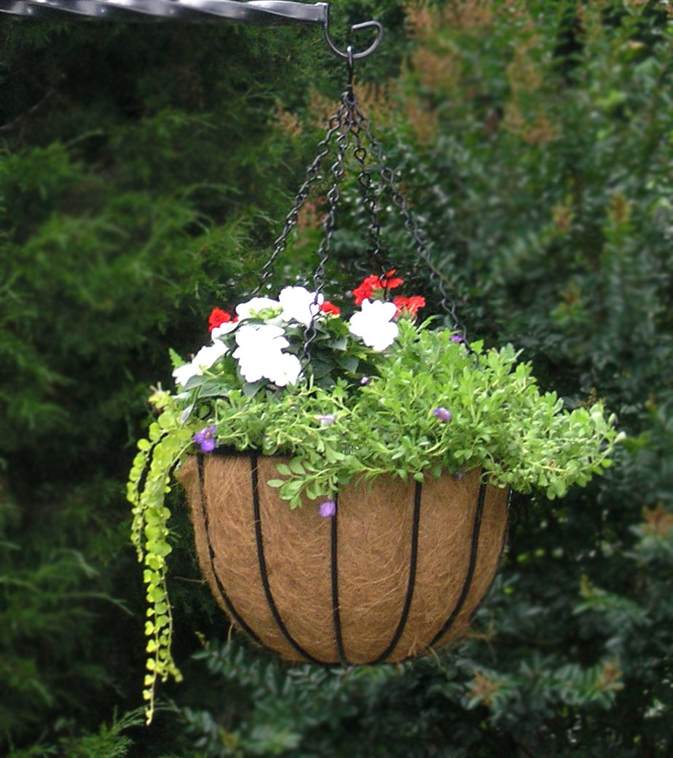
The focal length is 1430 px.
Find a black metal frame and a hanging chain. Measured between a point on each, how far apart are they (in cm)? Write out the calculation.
Black metal frame: at (335, 571), depth ≈ 148.3 cm
Hanging chain: at (343, 133), depth ≈ 158.3 cm
Gap across the image ≈ 47.0 cm
Depth gap = 158.3 − 148.3 = 10.0 cm
Distance = √(gap across the image² + depth gap²) = √(47.0² + 10.0²) = 48.1 cm
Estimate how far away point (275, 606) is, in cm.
152.8
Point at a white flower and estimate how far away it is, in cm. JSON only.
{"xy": [258, 348], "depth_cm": 147.9}
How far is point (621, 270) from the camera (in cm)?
199.8
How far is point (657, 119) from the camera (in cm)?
206.6
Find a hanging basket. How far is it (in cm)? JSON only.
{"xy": [344, 560], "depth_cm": 148.1}
